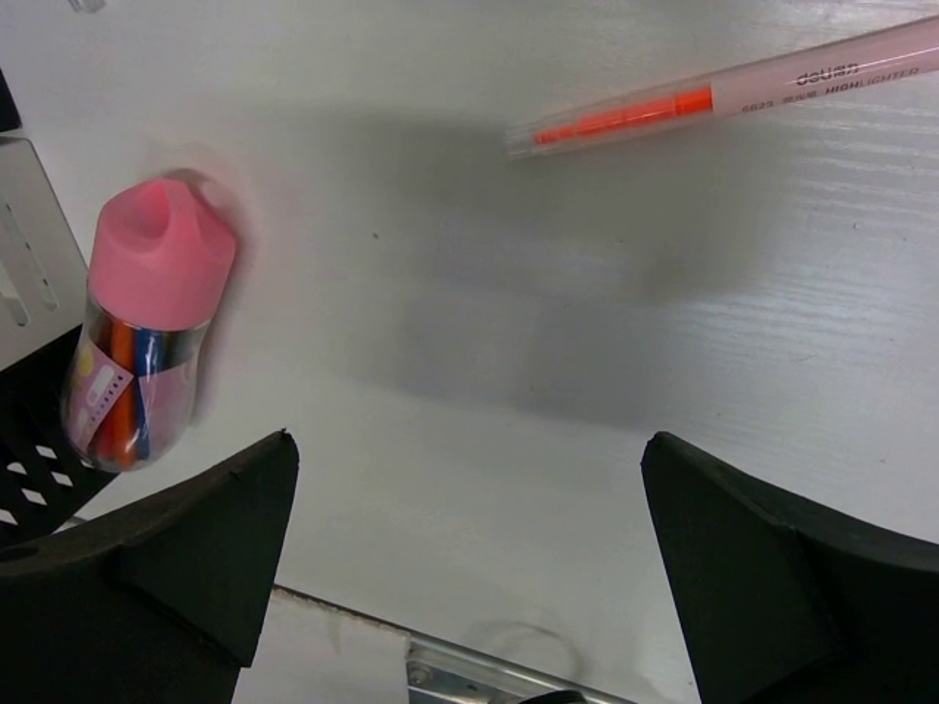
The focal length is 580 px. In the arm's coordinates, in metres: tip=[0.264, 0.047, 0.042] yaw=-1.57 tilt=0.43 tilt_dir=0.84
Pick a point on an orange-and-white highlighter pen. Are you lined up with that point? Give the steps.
Orange-and-white highlighter pen: pixel (898, 52)
Going straight down, the gripper lands at: (526, 333)
Gap right in the image ≈ 0.080 m
Gap up in the image ≈ 0.087 m
Image right, in the arm's axes = (cos(yaw), sin(yaw)) = (cos(-1.57), sin(-1.57)) = (0.001, -1.000)
Image up, in the arm's axes = (-sin(yaw), cos(yaw)) = (1.000, 0.001)
Move = gap right × image right + gap up × image up = 0.080 × (0.001, -1.000) + 0.087 × (1.000, 0.001) = (0.087, -0.080) m
New position = tip + move = (0.264, 0.047) + (0.087, -0.080) = (0.351, -0.033) m
Distance to move = √(0.087² + (-0.080)²) = 0.118 m
Lined up (within 0.02 m)? 0.118 ≥ 0.02, so no
